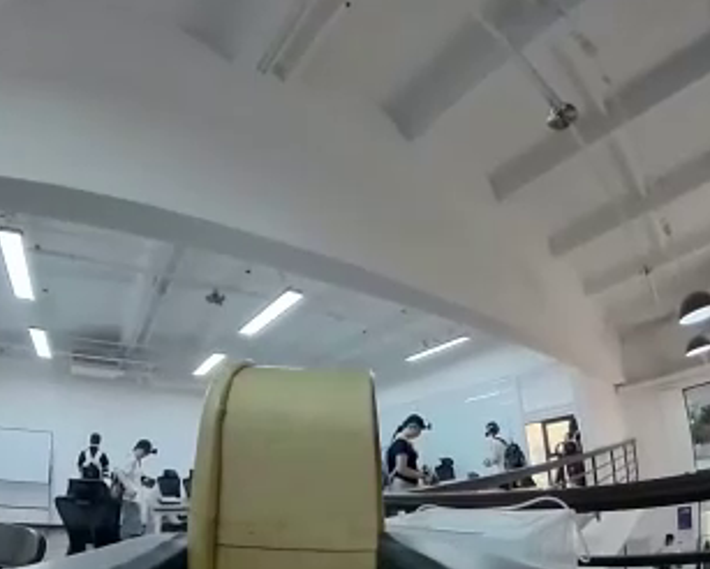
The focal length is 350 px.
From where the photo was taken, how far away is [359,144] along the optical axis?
8.013 ft

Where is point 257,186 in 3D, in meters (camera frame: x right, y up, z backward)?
(-0.460, 0.492, -1.675)

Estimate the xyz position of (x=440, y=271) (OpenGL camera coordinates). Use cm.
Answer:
(58.6, 9.4, -244.3)

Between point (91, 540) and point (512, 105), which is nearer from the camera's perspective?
point (91, 540)

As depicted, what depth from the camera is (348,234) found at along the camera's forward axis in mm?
1951

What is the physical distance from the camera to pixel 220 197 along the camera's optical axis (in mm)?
1501

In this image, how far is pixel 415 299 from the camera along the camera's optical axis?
2309 millimetres

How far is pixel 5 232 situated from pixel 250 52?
2.203 m

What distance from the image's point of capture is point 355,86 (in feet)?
8.509

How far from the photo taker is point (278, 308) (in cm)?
370.9

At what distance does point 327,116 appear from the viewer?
2348 millimetres

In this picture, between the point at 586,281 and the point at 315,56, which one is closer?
the point at 315,56

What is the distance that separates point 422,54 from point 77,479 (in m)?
3.909

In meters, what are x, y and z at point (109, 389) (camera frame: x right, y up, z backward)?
(-4.282, -1.721, -4.957)

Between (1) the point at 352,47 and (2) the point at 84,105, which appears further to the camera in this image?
(1) the point at 352,47

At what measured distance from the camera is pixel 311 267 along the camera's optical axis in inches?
72.42

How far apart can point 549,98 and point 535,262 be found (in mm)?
2379

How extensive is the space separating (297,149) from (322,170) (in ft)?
0.617

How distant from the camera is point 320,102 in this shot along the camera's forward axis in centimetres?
237.3

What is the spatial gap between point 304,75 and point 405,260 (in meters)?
1.524

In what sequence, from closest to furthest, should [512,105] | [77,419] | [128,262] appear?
[512,105], [128,262], [77,419]

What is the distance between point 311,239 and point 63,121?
1.259m

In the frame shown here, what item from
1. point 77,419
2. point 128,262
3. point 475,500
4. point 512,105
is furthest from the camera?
point 77,419
